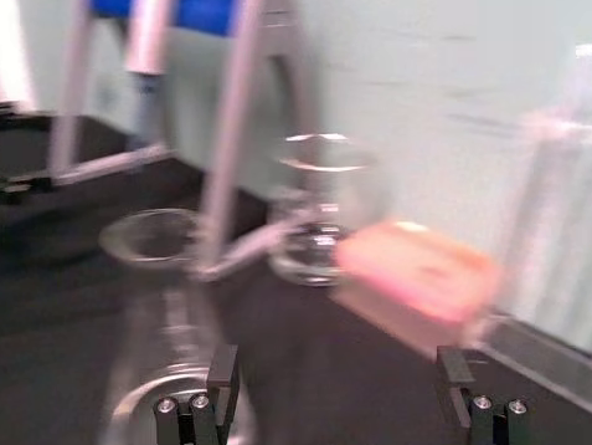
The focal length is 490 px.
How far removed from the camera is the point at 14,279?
43.5cm

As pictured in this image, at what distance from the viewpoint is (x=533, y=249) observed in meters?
0.39

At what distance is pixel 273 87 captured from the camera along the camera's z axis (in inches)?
21.22

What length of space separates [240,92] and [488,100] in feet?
0.65

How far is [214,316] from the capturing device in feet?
1.35

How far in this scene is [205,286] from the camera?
446mm

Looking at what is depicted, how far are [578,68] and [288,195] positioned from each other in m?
0.24

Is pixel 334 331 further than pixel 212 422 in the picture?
Yes

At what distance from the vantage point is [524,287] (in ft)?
1.32

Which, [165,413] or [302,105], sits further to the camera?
[302,105]

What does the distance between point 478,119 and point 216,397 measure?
1.073 feet

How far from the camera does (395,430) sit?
0.32 meters

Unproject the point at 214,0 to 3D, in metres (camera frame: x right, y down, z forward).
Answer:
(-0.070, -0.191, 0.416)

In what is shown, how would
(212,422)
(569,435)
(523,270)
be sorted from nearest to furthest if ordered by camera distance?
(212,422) → (569,435) → (523,270)

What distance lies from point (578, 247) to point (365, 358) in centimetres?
18.3

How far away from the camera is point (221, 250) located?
1.483 feet

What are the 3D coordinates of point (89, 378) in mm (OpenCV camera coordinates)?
(-141, 107, 342)

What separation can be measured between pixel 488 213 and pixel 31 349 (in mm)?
372

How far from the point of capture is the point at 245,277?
45.8cm

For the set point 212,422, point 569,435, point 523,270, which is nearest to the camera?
point 212,422

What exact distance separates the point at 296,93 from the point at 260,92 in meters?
0.12

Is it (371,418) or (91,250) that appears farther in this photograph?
(91,250)

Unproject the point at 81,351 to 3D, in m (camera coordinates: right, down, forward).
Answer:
(-0.157, 0.094, 0.365)
